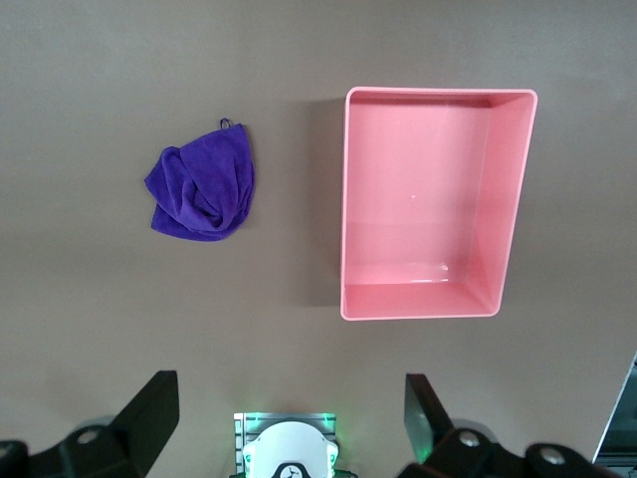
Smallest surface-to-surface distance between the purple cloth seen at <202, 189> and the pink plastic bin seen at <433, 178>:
5.1 inches
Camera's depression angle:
70°
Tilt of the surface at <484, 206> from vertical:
7°
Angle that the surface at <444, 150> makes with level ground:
1°
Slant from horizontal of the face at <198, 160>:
18°
